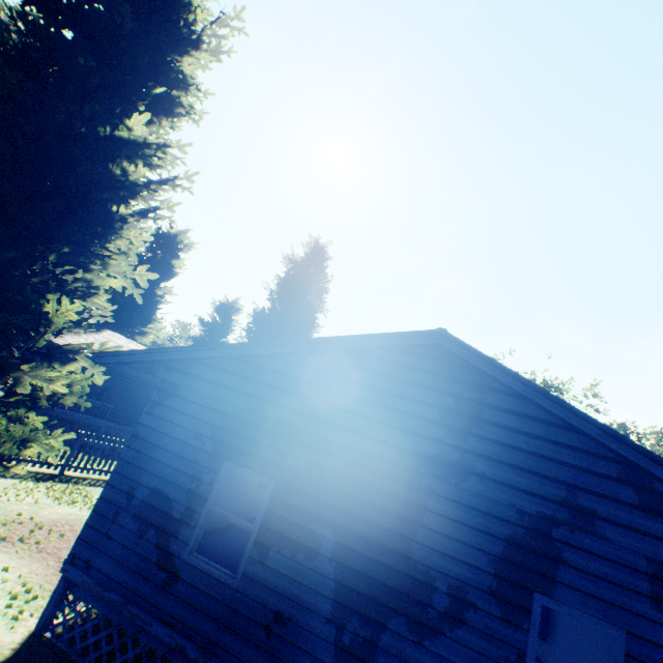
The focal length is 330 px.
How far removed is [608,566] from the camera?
4438mm

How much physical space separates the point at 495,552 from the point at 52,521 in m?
11.1

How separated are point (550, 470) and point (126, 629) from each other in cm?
708

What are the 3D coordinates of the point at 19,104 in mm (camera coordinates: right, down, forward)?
(-6356, -4627, 6746)

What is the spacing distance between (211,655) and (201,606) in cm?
62

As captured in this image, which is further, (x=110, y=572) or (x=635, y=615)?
(x=110, y=572)

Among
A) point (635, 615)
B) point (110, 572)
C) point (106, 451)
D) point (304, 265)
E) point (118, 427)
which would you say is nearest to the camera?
point (635, 615)

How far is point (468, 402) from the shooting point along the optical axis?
5562mm

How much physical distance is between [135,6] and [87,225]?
6326mm

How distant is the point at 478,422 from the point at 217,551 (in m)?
7.55

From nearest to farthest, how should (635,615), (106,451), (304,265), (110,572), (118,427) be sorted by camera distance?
(635,615) → (110,572) → (106,451) → (118,427) → (304,265)

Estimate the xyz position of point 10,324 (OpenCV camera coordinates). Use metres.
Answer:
(-6.79, -0.14, 7.02)

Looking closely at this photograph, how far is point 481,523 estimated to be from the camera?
16.0 ft

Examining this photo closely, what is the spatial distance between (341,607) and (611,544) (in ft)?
12.6

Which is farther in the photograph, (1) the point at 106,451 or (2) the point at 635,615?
(1) the point at 106,451

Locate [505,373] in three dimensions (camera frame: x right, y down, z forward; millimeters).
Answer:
(2681, 648, 5121)

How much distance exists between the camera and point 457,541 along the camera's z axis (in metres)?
4.85

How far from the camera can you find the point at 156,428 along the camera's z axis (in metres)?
6.44

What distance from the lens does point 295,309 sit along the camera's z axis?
117ft

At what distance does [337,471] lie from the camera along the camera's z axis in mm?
5523

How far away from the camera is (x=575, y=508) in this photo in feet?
15.6

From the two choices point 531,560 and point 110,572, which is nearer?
point 531,560

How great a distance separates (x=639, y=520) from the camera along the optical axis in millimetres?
4559
